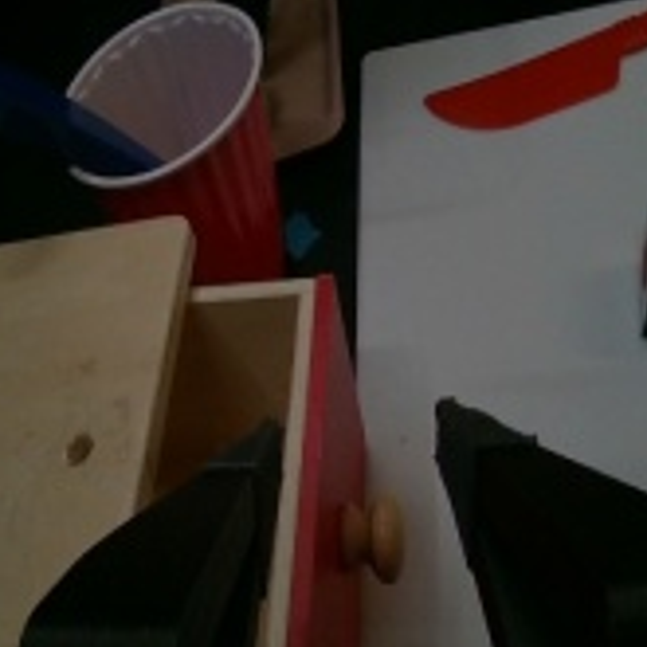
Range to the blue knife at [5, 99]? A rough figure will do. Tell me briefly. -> The depth of the blue knife at [5, 99] is 8 inches.
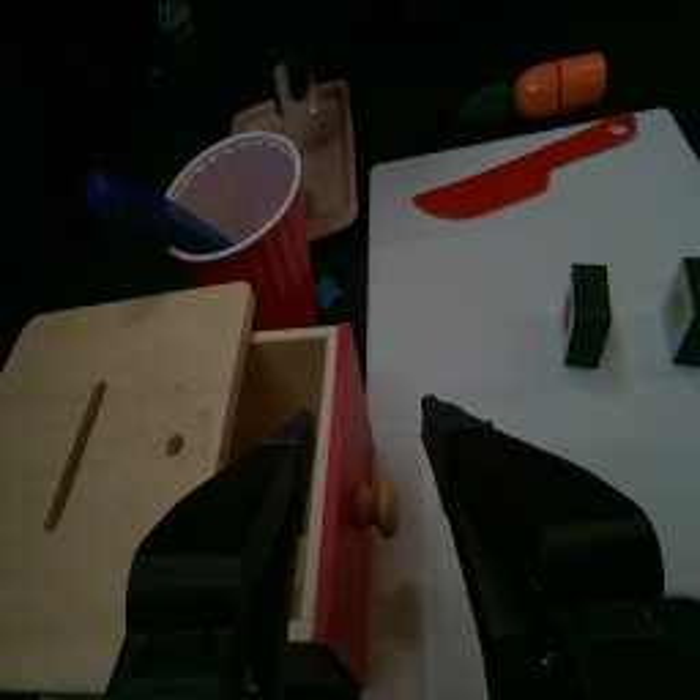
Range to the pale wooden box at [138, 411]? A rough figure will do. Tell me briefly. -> The depth of the pale wooden box at [138, 411] is 8 inches.
